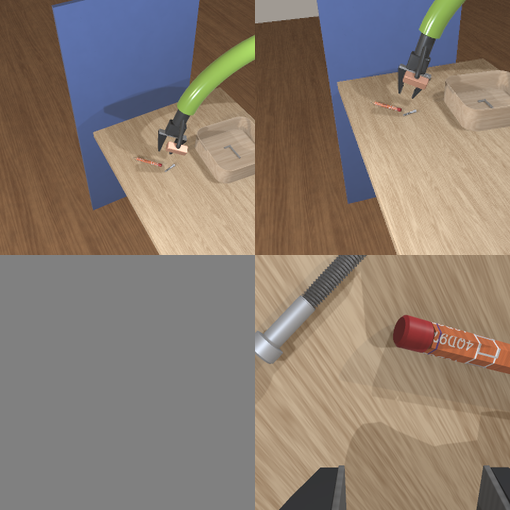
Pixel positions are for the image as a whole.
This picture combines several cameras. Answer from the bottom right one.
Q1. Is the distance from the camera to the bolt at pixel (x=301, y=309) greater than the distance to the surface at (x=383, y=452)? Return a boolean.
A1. False

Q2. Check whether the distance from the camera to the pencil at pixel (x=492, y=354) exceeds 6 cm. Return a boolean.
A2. True

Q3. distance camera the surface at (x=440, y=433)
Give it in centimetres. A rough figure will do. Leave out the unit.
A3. 12

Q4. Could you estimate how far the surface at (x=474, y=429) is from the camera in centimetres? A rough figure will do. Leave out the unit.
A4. 13

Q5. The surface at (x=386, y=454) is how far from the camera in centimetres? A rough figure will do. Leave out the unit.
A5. 12

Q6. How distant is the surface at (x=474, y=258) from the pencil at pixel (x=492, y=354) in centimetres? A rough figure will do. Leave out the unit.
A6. 3

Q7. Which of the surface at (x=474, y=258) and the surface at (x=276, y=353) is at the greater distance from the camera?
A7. surface at (x=474, y=258)

